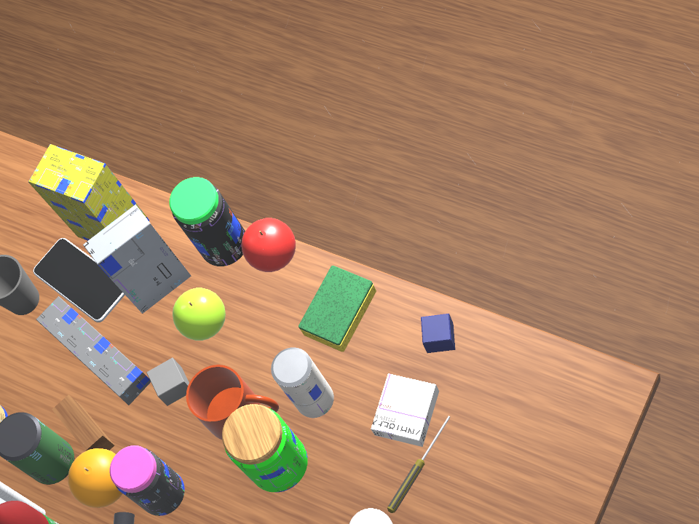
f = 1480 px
**The cube located at (169, 381) to the screwdriver located at (411, 477), how far? Write numbers in words.**
Thirty-six centimetres

**distance the spot at (64, 97) and the phone located at (79, 279)
Write numbers in words.**
One hundred thirty-seven centimetres

**how far the block located at (81, 425) from the spot at (277, 468)
Write numbers in words.**
Thirty centimetres

**In three-dimensional space, how far apart are the spot at (669, 522) and the spot at (156, 399)? Write numbers in words.**
One hundred thirteen centimetres

**What's the z-distance of the screwdriver located at (411, 477) from the camera? Write numbers in words.**
One hundred ninety centimetres

**Estimate how far the spot at (398, 369) lies from the spot at (263, 423) in the physical scene. Write numbers in words.**
Twenty-three centimetres

**Can you tell how far the block located at (81, 425) is from the camera? Write numbers in words.**
One hundred ninety-nine centimetres

**Estimate the distance from the camera to the phone located at (79, 279). Write numbers in words.**
Two hundred thirteen centimetres

